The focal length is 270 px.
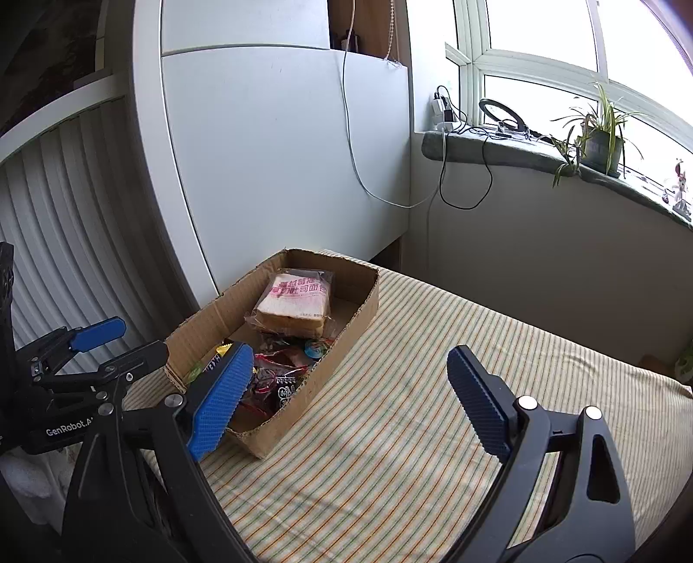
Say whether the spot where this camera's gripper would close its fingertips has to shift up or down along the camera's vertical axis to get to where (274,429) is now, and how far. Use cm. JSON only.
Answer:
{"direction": "down", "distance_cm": 9.7}

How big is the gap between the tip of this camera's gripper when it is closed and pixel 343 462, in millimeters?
151

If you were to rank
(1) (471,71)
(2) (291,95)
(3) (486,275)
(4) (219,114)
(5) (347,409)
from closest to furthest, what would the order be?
1. (5) (347,409)
2. (4) (219,114)
3. (2) (291,95)
4. (3) (486,275)
5. (1) (471,71)

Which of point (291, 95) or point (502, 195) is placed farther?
point (502, 195)

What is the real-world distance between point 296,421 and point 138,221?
38.4 centimetres

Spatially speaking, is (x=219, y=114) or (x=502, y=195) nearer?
(x=219, y=114)

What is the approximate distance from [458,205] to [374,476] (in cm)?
66.8

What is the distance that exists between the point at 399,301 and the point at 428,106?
648 millimetres

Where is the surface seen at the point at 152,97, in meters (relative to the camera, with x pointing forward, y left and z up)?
(0.192, 0.224, 0.202)

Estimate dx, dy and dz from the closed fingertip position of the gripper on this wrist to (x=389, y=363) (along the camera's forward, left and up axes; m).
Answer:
(0.163, -0.047, -0.067)

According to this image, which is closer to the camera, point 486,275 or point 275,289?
point 275,289

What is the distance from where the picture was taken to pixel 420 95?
624mm

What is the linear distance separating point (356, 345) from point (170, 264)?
0.355m

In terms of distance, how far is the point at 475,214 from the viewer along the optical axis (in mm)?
647

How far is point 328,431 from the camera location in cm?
22.5

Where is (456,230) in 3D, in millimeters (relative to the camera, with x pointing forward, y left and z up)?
(705, -308, 121)

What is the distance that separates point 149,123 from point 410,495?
460 millimetres

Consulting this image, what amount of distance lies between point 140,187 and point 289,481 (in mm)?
443

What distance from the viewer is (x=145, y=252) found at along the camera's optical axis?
0.358 m

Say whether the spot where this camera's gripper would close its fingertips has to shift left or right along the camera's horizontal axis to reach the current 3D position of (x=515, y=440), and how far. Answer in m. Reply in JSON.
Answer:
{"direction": "right", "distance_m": 0.048}

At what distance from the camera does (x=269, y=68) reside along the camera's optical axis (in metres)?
0.298

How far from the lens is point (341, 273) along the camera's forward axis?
37.2 centimetres

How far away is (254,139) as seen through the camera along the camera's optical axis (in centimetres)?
33.8

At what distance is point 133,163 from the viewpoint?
28.4 cm

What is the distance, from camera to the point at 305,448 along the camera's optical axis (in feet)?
0.692

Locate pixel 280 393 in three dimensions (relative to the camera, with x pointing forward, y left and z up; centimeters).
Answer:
(22.4, 6.2, -11.2)

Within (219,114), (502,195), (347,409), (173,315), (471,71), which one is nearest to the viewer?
(347,409)
